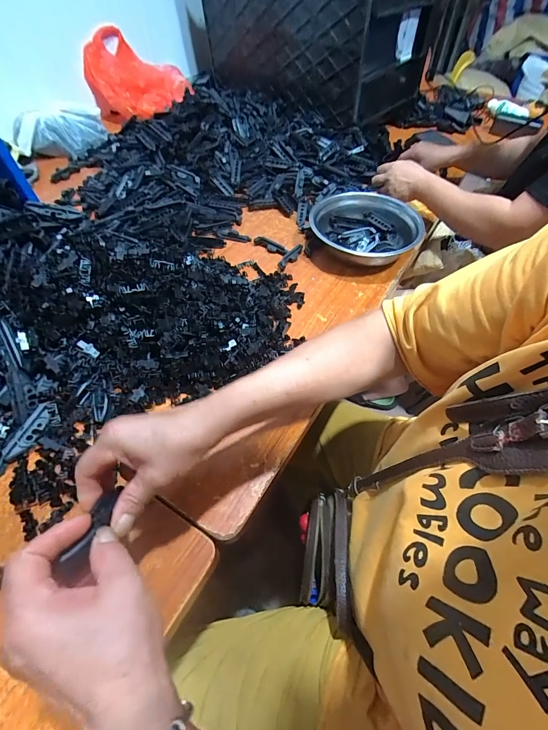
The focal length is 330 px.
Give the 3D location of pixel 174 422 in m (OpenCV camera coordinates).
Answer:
(-0.083, 0.049, 0.296)

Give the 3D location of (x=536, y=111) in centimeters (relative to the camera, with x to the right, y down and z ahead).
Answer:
(91.7, -88.4, 106.0)

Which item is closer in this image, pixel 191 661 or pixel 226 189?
pixel 191 661

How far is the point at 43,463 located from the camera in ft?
1.34

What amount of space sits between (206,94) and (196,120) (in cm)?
14.2

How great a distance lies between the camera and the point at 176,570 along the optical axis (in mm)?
343

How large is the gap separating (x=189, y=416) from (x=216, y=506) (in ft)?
0.43

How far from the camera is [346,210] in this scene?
661mm

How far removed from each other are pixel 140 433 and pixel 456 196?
66.9cm

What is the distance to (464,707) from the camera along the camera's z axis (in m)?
0.17

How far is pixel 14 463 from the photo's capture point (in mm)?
412

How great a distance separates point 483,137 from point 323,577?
1341 millimetres

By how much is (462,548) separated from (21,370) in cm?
48.7

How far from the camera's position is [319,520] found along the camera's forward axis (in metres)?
0.46

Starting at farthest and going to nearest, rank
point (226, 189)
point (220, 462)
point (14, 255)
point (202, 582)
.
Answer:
point (226, 189) > point (14, 255) > point (220, 462) > point (202, 582)

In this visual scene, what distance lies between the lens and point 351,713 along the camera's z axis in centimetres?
32.9

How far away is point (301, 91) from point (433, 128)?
440 mm

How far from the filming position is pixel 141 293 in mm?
448

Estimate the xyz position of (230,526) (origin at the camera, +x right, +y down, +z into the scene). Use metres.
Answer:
(-0.043, 0.170, 0.361)

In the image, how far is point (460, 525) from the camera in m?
0.23

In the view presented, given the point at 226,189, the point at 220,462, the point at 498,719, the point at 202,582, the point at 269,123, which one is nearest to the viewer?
the point at 498,719

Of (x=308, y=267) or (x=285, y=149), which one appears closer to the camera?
(x=308, y=267)
